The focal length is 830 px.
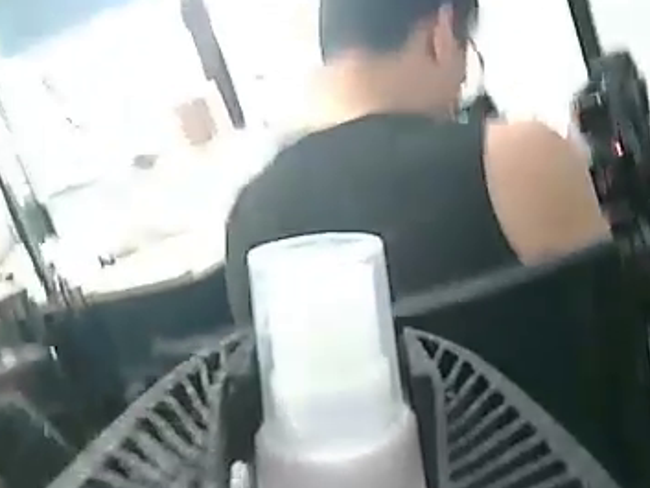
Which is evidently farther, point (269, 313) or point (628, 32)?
point (628, 32)

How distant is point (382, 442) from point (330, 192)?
2.185ft

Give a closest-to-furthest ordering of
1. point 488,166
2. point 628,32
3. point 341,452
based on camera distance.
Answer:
point 341,452, point 488,166, point 628,32

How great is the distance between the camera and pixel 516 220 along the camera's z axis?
734 mm

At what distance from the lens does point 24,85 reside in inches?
104.74

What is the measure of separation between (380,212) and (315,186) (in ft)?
0.244

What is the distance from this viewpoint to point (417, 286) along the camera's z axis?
0.747 metres

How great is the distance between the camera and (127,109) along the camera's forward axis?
2.530m

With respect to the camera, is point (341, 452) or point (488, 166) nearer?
point (341, 452)

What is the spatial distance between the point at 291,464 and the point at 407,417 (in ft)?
0.061

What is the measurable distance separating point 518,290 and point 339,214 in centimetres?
18.5

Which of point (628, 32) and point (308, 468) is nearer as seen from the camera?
point (308, 468)

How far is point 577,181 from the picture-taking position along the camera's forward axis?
2.496ft

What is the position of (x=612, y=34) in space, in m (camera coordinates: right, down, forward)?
(0.643, -0.470, 1.817)

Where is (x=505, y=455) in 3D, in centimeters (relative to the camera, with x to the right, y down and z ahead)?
(2.2, 2.6, 10.3)

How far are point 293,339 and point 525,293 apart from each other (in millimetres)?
587

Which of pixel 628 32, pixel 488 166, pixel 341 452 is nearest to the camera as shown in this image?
pixel 341 452

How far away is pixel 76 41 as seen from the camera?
8.319 ft

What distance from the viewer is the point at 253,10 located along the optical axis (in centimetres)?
224.3

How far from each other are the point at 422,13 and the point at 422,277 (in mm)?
264

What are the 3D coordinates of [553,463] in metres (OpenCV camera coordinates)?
(0.027, 0.026, 0.099)

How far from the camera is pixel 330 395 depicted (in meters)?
0.123

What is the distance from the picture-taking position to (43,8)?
8.389 feet
